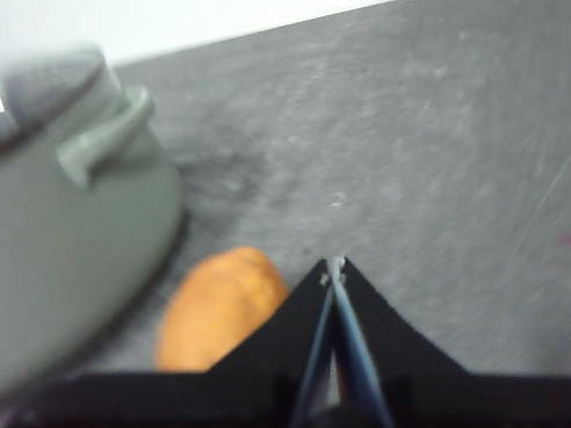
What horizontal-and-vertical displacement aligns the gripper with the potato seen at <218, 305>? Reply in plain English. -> Translate 5.5 cm left and 7.8 cm down.
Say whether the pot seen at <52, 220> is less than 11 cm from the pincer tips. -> no
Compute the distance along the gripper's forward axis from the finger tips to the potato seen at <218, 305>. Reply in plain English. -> The potato seen at <218, 305> is 9.5 cm ahead.
